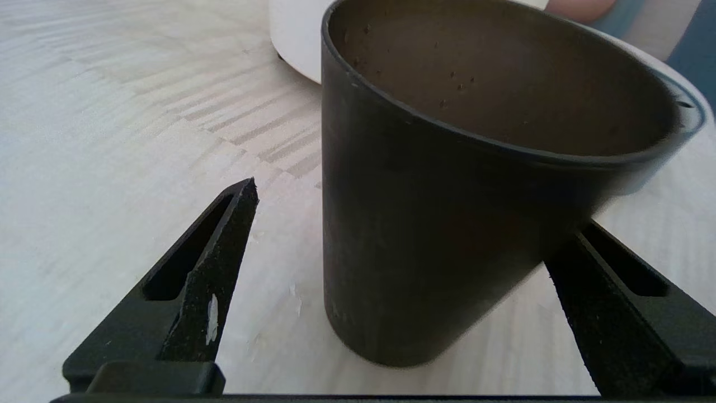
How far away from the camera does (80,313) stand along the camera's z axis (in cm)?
14.1

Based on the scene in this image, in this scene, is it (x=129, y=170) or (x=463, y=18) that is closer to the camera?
(x=463, y=18)

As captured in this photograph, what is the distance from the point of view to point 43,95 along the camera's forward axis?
0.231 meters

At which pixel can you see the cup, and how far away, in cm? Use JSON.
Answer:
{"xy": [447, 212], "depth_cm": 7.1}

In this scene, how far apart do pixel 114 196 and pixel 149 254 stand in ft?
0.144

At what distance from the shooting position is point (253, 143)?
0.225 meters

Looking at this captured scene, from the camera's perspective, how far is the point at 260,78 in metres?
0.277

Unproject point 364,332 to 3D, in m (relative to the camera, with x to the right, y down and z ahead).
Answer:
(0.002, 0.044, 0.125)

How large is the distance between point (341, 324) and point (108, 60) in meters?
0.270

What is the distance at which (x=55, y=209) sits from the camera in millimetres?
172

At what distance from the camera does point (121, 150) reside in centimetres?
20.6

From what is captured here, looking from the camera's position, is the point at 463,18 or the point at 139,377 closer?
the point at 139,377

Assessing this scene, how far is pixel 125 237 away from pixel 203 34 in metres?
0.224

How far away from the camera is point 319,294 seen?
0.160 meters

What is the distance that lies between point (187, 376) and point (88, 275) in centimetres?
12.2

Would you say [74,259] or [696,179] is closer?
[74,259]

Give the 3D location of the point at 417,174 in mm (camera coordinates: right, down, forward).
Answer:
(11, -6, 68)

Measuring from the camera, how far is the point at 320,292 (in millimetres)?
161

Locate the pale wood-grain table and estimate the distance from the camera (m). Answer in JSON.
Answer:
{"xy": [112, 112], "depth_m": 0.228}
